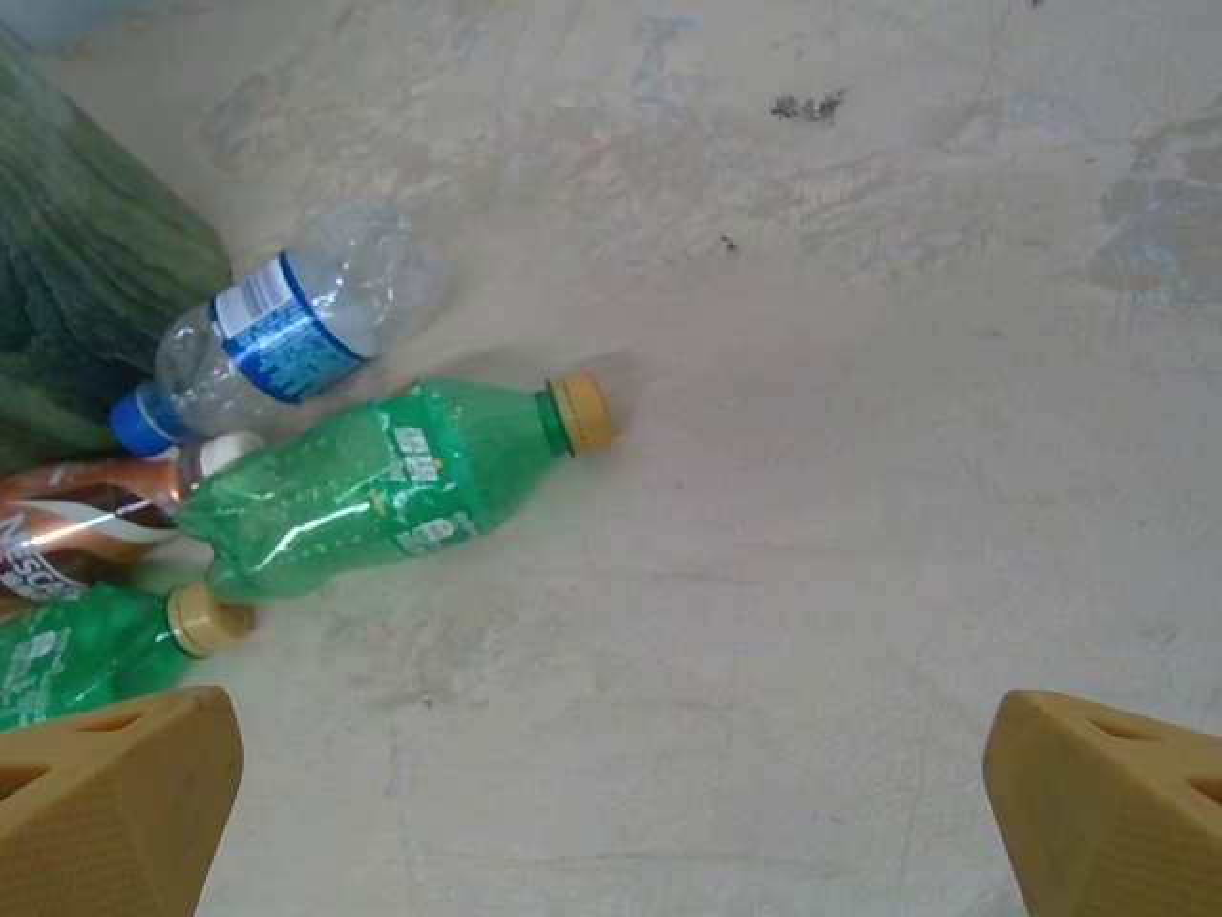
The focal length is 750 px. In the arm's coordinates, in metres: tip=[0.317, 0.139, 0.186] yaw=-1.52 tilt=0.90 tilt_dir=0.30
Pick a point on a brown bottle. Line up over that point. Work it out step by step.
Brown bottle: pixel (79, 520)
Spot straight below the gripper: (771, 749)
Gap right in the image ≈ -0.271 m
Gap up in the image ≈ 0.088 m
Image right, in the arm's axes = (cos(yaw), sin(yaw)) = (cos(-1.52), sin(-1.52)) = (0.051, -0.999)
Image up, in the arm's axes = (-sin(yaw), cos(yaw)) = (0.999, 0.051)
Move = gap right · image right + gap up · image up = -0.271 · (0.051, -0.999) + 0.088 · (0.999, 0.051) = (0.074, 0.275) m
Goal = tip + move = (0.317, 0.139) + (0.074, 0.275) = (0.391, 0.414) m
Distance to move = √(0.074² + 0.275²) = 0.285 m
Lined up before moving (within 0.02 m)? 0.285 ≥ 0.02, so no
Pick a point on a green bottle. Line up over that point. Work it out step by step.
Green bottle: pixel (413, 472)
Spot straight below the gripper: (771, 749)
Gap right in the image ≈ -0.110 m
Gap up in the image ≈ 0.089 m
Image right, in the arm's axes = (cos(yaw), sin(yaw)) = (cos(-1.52), sin(-1.52)) = (0.051, -0.999)
Image up, in the arm's axes = (-sin(yaw), cos(yaw)) = (0.999, 0.051)
Move = gap right · image right + gap up · image up = -0.110 · (0.051, -0.999) + 0.089 · (0.999, 0.051) = (0.083, 0.114) m
Goal = tip + move = (0.317, 0.139) + (0.083, 0.114) = (0.400, 0.253) m
Distance to move = √(0.083² + 0.114²) = 0.141 m
Lined up before moving (within 0.02 m)? 0.141 ≥ 0.02, so no
